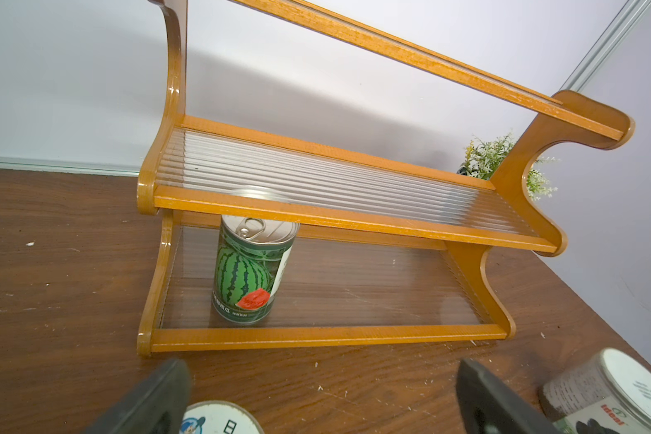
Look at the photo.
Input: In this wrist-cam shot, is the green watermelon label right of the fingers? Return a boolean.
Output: false
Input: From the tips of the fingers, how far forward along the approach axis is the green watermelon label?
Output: Approx. 5.7 inches.
